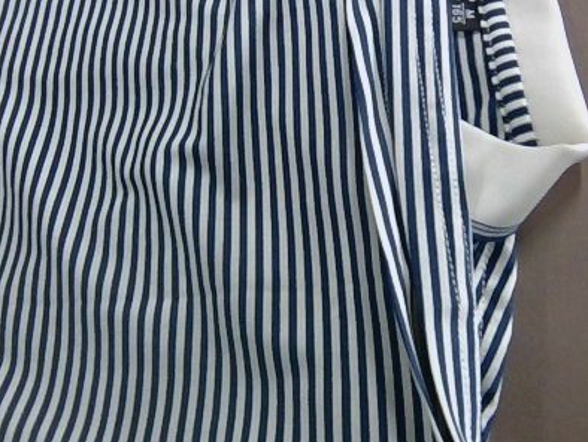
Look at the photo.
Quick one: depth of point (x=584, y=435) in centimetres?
About 22.5 cm.
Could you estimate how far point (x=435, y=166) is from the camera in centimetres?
About 24.8 cm.
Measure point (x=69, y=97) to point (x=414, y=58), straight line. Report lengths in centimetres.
About 16.2 cm.
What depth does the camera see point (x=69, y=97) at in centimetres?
About 32.6 cm.
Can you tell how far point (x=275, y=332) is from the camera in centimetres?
About 25.8 cm.
